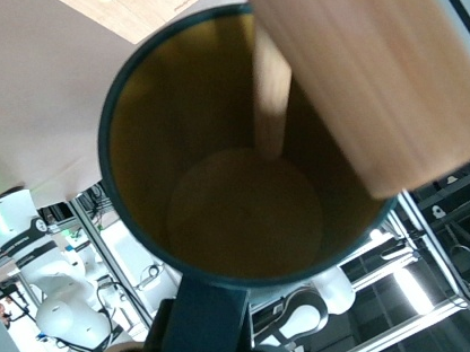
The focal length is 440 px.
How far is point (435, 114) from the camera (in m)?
0.067
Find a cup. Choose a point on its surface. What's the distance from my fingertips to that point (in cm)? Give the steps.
Where the fingertips would meet: pixel (204, 340), depth ≈ 16.4 cm
Cup: pixel (244, 223), depth ≈ 17.5 cm
Forward = object depth - fingertip depth = 17.5 - 16.4 = 1.1 cm
Right of the fingertips ≈ 1.5 cm
Down from the fingertips ≈ -4.3 cm
Straight-line distance = sqrt(forward^2 + right^2 + down^2) = sqrt(1.1^2 + 1.5^2 + (-4.3)^2) = 4.7 cm
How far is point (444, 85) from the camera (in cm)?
6.7
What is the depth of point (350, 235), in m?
0.130
